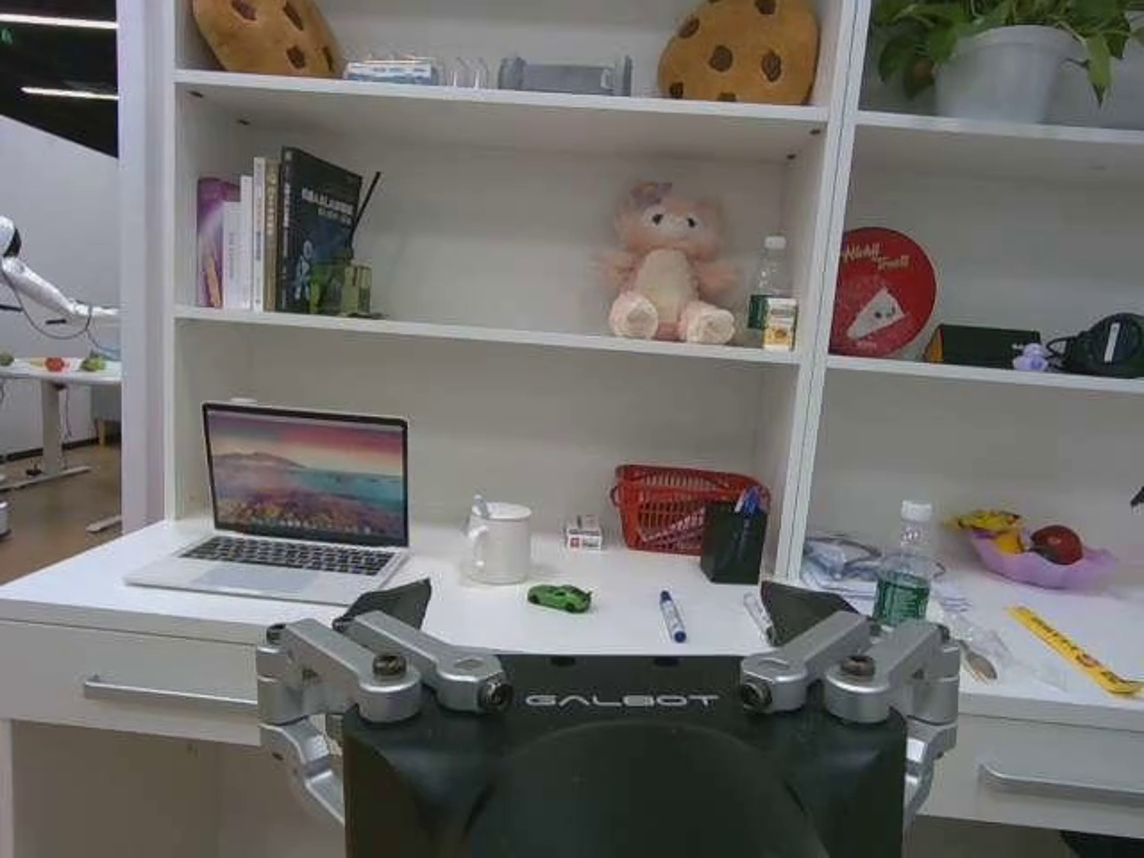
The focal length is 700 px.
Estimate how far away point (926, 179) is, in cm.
121.2
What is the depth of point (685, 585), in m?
1.01
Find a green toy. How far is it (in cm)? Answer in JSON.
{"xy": [560, 597], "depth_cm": 88.4}
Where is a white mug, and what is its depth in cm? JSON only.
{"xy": [499, 542], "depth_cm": 94.8}
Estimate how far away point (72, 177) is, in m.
4.62
